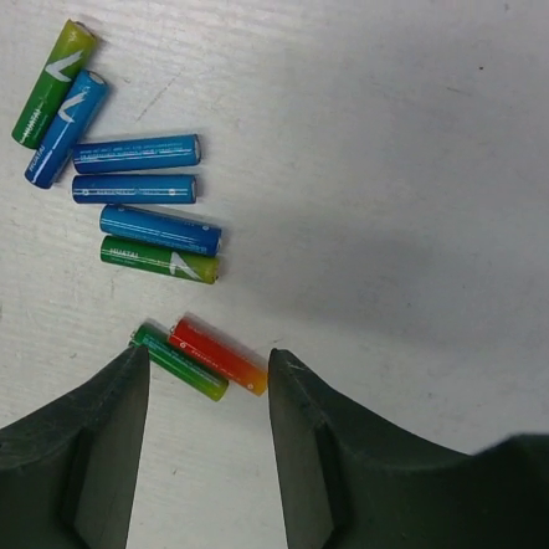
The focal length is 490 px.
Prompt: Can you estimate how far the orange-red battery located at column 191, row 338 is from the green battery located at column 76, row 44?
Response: roughly 10.8 cm

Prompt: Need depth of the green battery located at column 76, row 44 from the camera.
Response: roughly 15.2 cm

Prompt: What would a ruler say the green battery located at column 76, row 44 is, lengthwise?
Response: roughly 4.3 cm

